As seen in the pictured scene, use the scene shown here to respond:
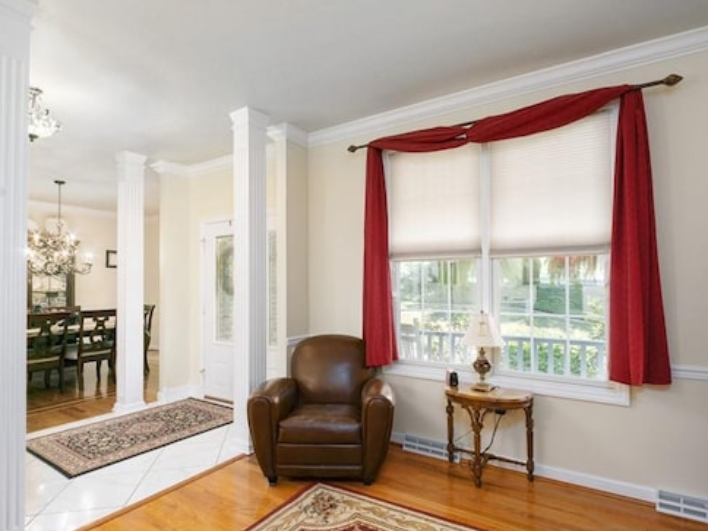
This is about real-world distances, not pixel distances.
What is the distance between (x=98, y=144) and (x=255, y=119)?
6.46 feet

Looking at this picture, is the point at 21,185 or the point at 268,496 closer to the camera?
the point at 21,185

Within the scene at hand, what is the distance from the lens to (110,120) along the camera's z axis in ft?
11.9

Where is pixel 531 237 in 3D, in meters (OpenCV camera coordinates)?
(1.26, -0.20, 2.82)

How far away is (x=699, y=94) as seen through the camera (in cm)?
236

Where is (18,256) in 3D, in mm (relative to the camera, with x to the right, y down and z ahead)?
(-1651, -42, 2013)

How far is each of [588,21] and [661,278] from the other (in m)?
1.56

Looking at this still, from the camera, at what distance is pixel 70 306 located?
23.3 ft

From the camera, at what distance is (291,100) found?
322 cm

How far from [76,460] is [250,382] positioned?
4.60 feet

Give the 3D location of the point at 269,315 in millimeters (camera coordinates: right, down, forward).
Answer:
(-859, 512, 4127)

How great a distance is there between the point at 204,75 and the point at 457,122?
1899 millimetres

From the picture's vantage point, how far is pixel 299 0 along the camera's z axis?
2.11 meters

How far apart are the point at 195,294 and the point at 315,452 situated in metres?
3.05

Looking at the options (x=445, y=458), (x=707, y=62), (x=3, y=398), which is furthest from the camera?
(x=445, y=458)

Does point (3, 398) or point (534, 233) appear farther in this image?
point (534, 233)

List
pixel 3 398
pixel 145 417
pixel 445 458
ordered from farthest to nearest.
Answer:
pixel 145 417
pixel 445 458
pixel 3 398

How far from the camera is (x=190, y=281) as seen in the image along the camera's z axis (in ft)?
16.6

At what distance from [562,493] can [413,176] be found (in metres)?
2.52

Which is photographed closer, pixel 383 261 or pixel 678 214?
pixel 678 214

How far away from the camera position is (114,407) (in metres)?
4.35

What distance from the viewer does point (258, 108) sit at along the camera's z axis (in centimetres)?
339

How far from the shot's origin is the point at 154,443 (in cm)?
341
